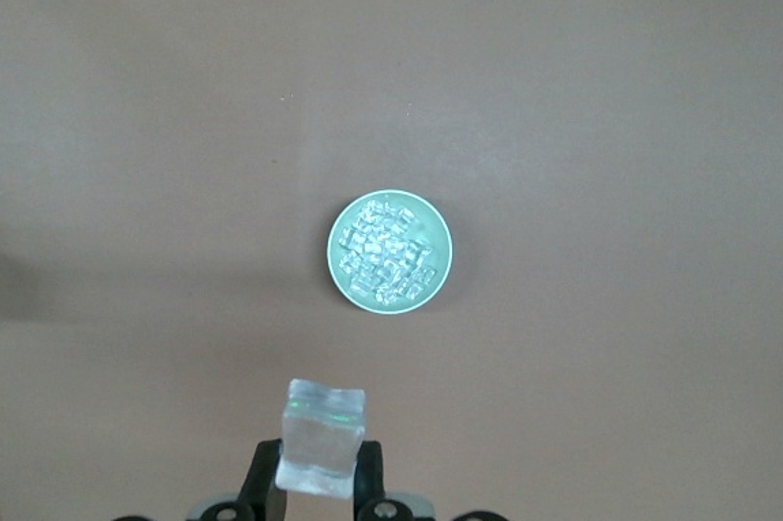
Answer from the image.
Prompt: Judging by the image, how wide do you think the pale green round bowl is? Use m.
Response: I'd put it at 0.136 metres.

Prompt: Judging by the image, how wide do you think the ice located at (324,418) is? Use m.
Response: I'd put it at 0.022 metres.

Prompt: What's nearer the camera in this picture, the ice located at (324,418) or the pale green round bowl?
Response: the ice

